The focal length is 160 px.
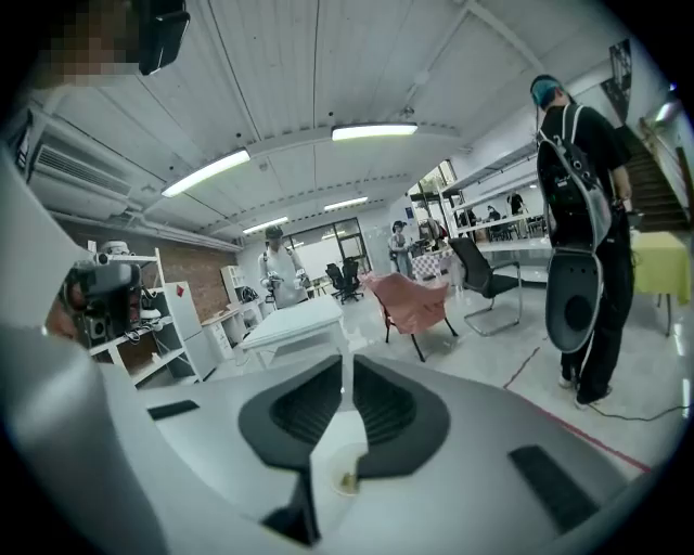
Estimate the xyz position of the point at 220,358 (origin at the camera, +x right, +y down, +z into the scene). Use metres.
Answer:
(-2.241, 1.515, 2.216)

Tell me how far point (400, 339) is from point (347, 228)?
367.9cm

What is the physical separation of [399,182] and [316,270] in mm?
3334

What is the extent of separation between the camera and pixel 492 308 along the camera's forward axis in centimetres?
156.7

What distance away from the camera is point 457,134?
6.776ft

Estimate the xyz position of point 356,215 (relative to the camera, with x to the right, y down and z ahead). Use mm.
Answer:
(208, -1688, 4731)

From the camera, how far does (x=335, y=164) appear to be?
2.642m

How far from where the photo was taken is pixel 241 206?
9.651 feet

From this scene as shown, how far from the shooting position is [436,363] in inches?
46.30

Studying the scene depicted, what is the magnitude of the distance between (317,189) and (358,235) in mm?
1846

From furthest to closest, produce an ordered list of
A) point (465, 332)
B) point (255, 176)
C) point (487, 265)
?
point (255, 176)
point (465, 332)
point (487, 265)

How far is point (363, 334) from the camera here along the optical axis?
7.050 feet

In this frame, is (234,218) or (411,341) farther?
(234,218)

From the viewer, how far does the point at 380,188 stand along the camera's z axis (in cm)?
384.5

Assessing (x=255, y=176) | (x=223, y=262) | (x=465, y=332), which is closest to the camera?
(x=465, y=332)

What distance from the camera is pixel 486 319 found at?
143.5cm

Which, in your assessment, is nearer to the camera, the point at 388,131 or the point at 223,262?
the point at 388,131

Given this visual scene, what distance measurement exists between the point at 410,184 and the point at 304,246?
3458 mm

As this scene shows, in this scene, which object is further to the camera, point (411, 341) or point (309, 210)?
point (309, 210)

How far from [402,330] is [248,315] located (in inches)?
154.05

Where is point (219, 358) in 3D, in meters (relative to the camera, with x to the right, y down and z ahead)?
(-2.261, 1.515, 2.210)

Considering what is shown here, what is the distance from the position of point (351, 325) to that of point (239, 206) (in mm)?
3271

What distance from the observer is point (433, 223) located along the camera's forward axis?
5608 mm
